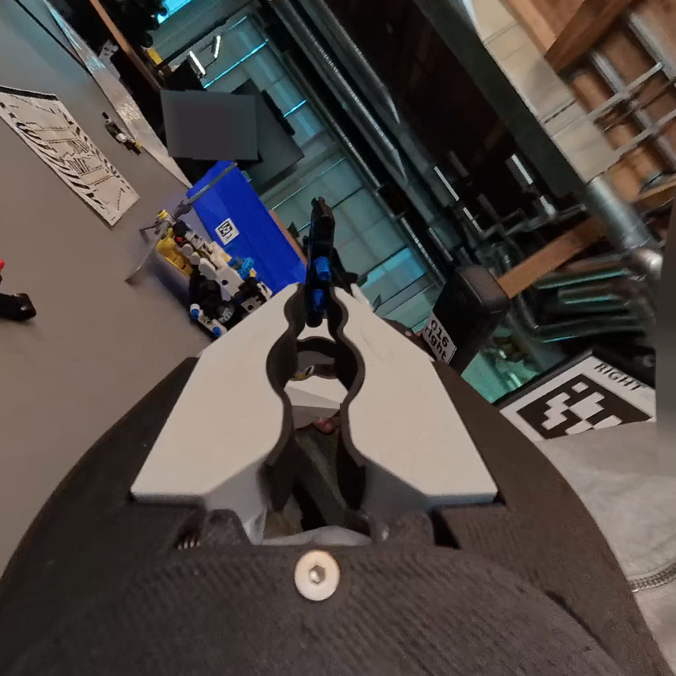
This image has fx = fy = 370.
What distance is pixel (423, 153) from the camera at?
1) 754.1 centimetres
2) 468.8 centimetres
2)

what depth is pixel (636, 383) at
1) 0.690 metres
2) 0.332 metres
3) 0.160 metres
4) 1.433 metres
1)

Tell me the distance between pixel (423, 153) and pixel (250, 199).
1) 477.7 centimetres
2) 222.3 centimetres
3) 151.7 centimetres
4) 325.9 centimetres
1)

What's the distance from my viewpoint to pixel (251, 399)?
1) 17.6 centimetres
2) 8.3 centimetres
2)

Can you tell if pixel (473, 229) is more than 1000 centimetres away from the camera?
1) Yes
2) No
2)

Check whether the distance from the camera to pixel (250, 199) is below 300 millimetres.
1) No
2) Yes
1)

